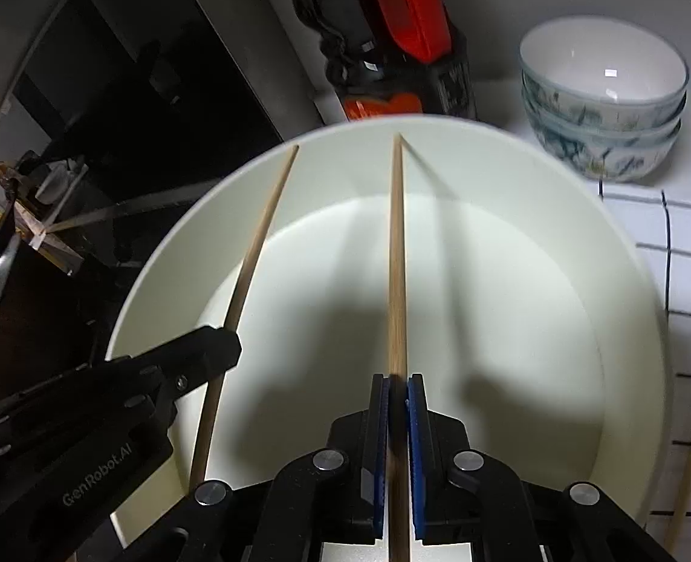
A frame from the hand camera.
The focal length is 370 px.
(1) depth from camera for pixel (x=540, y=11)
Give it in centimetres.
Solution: 20.5 centimetres
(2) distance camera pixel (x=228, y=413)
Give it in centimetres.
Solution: 21.3 centimetres
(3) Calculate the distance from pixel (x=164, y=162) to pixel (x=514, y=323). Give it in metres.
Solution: 0.408 metres
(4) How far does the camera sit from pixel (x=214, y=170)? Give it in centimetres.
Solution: 38.3 centimetres
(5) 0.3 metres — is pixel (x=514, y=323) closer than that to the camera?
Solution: yes
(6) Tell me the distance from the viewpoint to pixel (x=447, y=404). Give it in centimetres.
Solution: 16.7 centimetres
